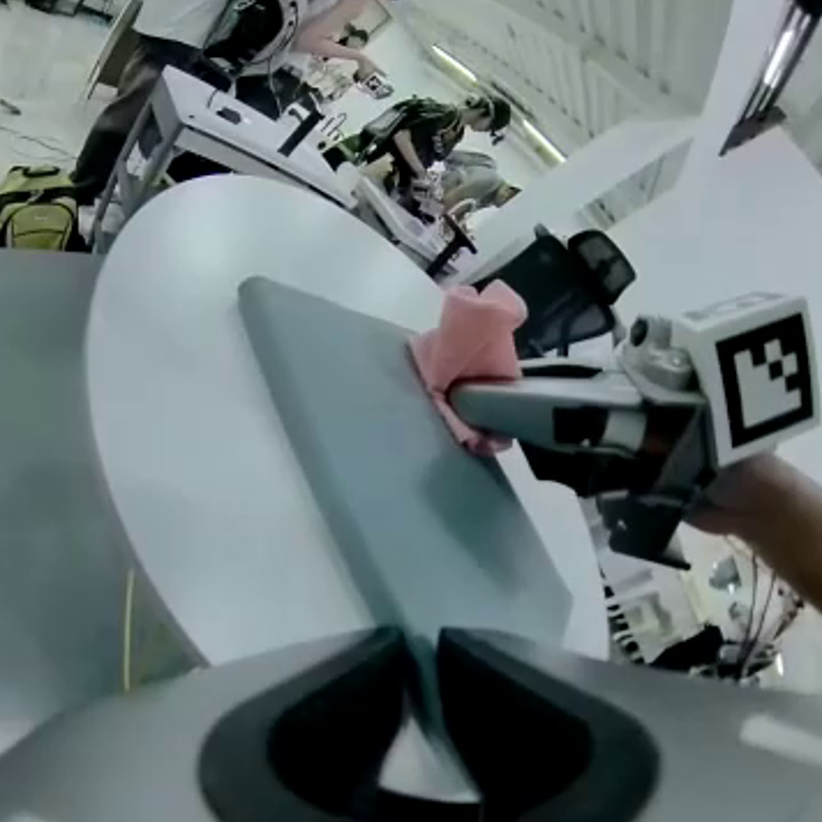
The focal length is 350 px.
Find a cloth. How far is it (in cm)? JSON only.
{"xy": [474, 345], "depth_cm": 18.8}
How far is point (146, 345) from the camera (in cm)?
9.4
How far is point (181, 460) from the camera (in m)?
0.088
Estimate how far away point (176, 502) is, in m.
0.082
